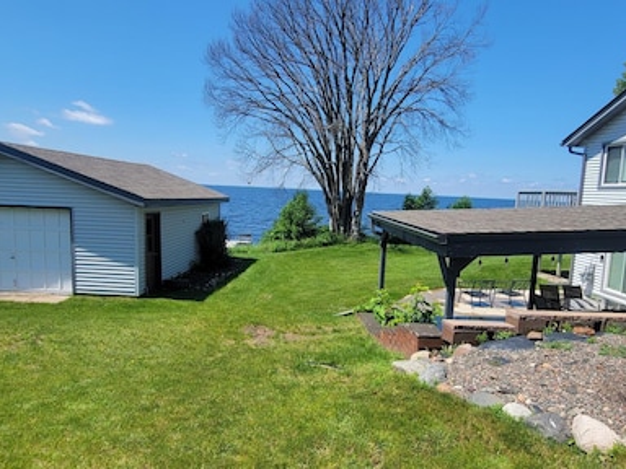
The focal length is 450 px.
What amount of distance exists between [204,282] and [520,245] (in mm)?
10523

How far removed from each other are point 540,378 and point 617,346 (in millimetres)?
1437

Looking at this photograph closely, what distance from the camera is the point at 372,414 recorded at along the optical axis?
4.18m

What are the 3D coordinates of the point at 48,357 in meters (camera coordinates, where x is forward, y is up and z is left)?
(6.53, -1.74, 3.73)

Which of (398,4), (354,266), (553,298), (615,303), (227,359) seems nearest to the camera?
(227,359)

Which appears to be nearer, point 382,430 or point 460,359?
point 382,430

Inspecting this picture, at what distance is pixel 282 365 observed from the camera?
6179 millimetres

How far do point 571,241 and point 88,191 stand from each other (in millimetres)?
10572

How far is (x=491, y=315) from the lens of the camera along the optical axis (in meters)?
9.10

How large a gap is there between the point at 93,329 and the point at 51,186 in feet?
16.0

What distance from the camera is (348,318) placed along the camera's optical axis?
374 inches

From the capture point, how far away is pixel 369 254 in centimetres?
2088

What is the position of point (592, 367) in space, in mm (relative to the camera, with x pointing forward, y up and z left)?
(4630, -1379, -2909)

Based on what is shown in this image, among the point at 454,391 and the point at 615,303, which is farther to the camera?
the point at 615,303

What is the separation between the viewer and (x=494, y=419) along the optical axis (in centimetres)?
394

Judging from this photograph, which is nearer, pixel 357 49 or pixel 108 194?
pixel 108 194

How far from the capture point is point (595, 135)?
11872mm

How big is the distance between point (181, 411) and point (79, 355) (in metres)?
2.92

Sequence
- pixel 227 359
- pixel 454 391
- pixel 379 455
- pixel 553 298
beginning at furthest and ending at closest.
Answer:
pixel 553 298, pixel 227 359, pixel 454 391, pixel 379 455

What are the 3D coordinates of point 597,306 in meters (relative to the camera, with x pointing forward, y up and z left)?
(11.06, -1.80, -7.07)

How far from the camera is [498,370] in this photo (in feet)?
15.7

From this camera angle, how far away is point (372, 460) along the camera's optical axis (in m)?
3.46

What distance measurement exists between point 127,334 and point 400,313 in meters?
4.72
